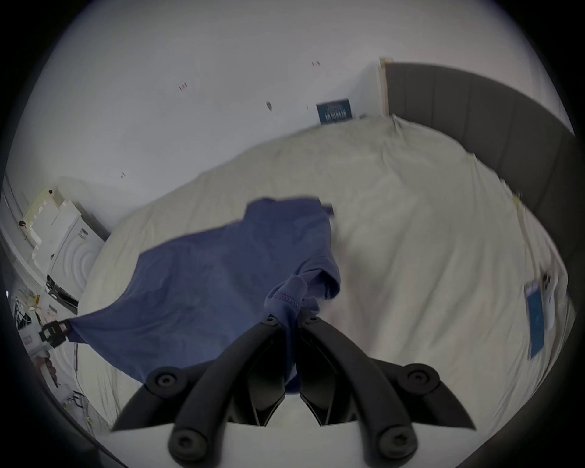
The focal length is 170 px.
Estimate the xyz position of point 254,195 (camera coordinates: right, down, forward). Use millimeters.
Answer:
(-105, -106, 460)

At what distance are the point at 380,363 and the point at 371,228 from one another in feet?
0.86

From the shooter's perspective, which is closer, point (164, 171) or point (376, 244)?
point (376, 244)

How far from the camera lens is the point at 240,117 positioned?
0.68 metres

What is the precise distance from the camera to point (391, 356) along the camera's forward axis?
0.528 ft

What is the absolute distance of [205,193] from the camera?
587mm

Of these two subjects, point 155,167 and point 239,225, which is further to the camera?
point 155,167

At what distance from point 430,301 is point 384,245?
117 millimetres

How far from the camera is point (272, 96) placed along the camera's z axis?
25.03 inches

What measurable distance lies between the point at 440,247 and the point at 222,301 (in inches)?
14.97

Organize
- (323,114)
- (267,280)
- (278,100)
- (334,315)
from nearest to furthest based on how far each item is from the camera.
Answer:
(334,315) → (267,280) → (278,100) → (323,114)

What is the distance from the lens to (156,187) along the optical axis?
0.83 metres

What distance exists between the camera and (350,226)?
0.30 metres

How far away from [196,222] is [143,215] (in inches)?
24.68

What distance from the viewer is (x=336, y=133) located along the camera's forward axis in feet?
1.97

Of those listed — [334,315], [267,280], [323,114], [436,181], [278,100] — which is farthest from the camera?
[323,114]

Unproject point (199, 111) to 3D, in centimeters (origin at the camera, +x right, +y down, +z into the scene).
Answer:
(-44.4, -58.3, 61.1)

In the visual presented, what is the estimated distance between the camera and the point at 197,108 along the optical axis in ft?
1.96

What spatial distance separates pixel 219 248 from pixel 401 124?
73.5 cm

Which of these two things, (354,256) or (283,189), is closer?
(354,256)

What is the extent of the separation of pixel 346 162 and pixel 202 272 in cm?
44.6

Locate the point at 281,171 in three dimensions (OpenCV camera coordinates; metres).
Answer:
(-0.033, -0.192, 0.505)

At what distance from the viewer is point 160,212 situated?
648mm
